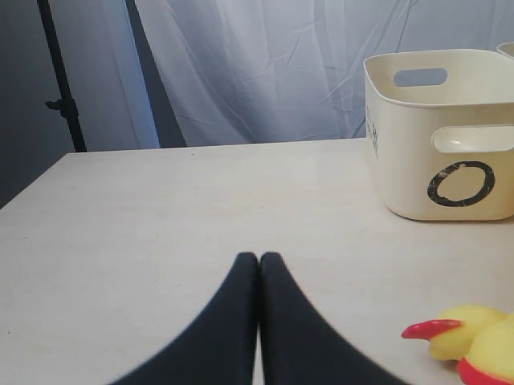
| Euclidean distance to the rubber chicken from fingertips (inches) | 8 |
